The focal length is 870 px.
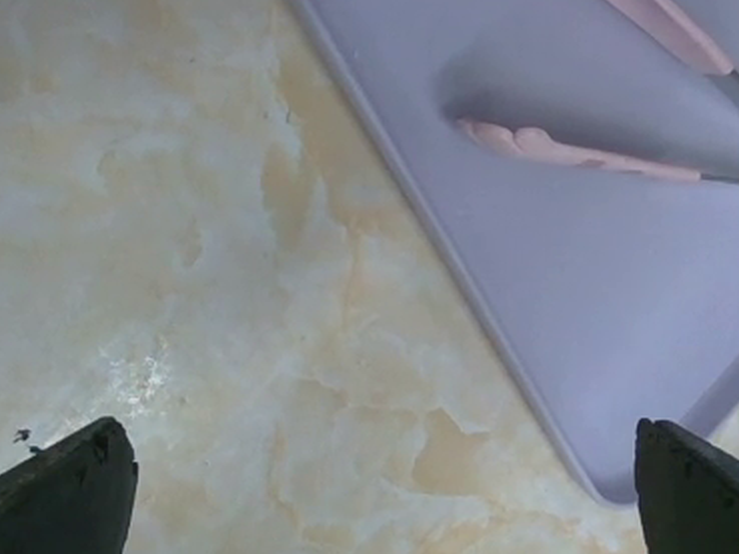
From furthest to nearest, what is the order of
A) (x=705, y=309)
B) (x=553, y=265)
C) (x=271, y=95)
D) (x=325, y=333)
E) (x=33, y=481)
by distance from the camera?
1. (x=705, y=309)
2. (x=553, y=265)
3. (x=325, y=333)
4. (x=271, y=95)
5. (x=33, y=481)

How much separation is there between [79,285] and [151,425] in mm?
44

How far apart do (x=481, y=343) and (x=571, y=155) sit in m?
0.071

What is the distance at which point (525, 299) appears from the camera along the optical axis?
0.292 m

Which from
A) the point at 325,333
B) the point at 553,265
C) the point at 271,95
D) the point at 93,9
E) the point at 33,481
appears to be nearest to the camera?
the point at 33,481

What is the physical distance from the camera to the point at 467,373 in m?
0.289

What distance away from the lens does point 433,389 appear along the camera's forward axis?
0.928 feet

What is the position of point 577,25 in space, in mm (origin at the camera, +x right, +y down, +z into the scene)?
(65, -78, 272)

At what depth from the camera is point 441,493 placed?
297 millimetres

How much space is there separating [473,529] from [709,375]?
12.5 centimetres

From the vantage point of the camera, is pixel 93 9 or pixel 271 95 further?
pixel 271 95

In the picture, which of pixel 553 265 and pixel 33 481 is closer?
pixel 33 481

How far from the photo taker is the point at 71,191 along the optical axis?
20.8 cm

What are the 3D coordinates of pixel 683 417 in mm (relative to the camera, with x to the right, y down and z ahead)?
(130, 58, 353)

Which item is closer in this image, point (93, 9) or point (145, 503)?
point (93, 9)

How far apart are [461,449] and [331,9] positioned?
152 mm

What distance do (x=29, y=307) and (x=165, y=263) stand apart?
1.37 inches

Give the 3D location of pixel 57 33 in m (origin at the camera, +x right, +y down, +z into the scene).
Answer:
(-0.070, -0.054, 0.198)

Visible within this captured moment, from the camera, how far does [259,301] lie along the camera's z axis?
0.792ft

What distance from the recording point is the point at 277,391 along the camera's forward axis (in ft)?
0.826

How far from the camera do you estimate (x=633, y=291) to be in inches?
12.56

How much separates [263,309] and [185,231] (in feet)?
0.107

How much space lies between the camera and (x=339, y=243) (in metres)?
0.251
